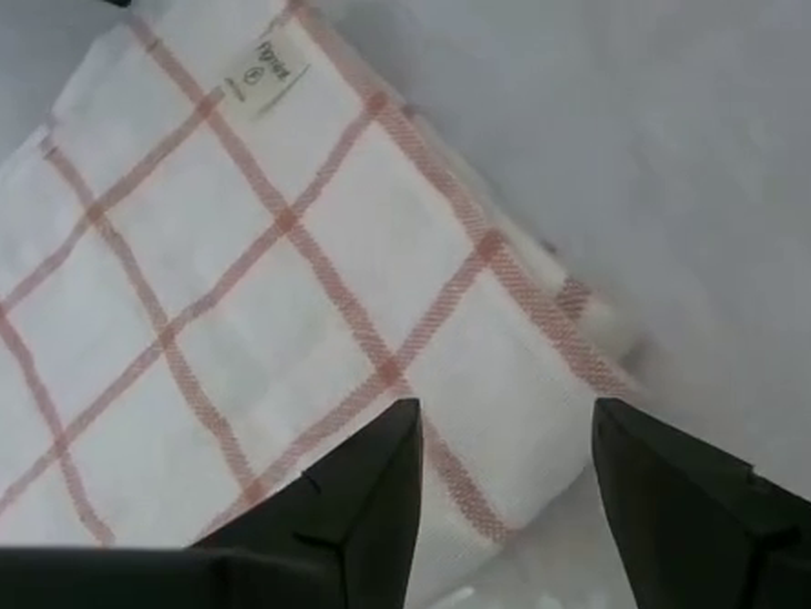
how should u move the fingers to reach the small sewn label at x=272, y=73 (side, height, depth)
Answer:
Left by 7.5 centimeters, up by 7.1 centimeters, forward by 12.6 centimeters
